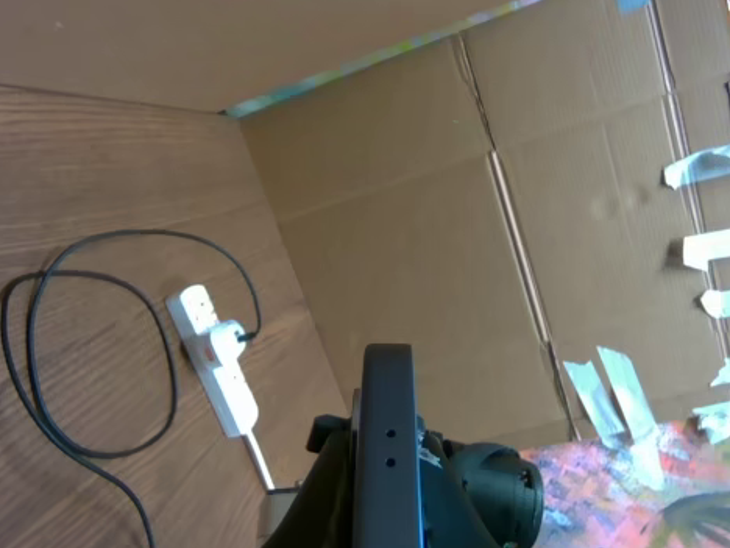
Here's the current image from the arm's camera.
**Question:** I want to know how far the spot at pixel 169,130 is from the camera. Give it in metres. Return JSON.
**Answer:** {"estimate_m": 0.76}

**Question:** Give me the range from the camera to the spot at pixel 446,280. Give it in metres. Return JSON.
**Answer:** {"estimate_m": 0.96}

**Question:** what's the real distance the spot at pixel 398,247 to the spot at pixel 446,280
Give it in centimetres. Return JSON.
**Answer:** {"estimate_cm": 11}

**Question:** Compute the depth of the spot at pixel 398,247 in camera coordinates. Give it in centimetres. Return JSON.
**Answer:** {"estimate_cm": 97}

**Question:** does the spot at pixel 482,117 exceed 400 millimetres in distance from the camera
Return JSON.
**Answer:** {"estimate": true}

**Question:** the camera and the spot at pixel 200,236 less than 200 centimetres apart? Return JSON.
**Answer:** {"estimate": true}

